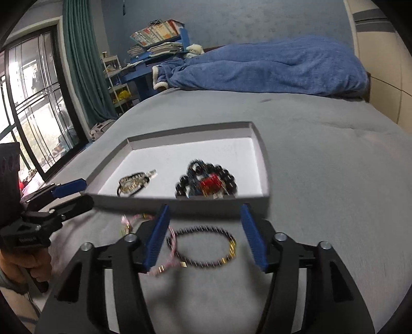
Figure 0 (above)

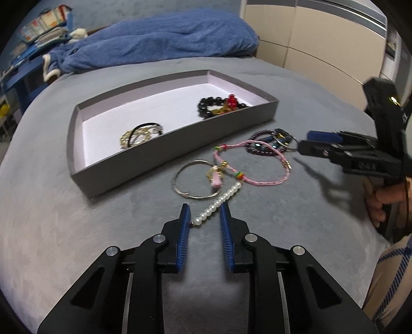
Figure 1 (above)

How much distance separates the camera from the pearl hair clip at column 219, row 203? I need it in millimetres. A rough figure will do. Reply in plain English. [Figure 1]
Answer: From the lens, the pearl hair clip at column 219, row 203 is about 128mm away.
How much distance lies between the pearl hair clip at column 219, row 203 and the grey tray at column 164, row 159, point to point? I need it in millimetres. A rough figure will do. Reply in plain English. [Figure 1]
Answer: Straight-line distance, the pearl hair clip at column 219, row 203 to the grey tray at column 164, row 159: 66mm.
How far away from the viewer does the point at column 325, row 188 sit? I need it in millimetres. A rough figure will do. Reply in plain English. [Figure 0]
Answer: The camera is separated from the point at column 325, row 188 by 172mm.
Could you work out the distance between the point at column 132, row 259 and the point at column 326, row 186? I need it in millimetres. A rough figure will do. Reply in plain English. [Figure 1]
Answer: Taking depth into account, the point at column 132, row 259 and the point at column 326, row 186 are 205mm apart.
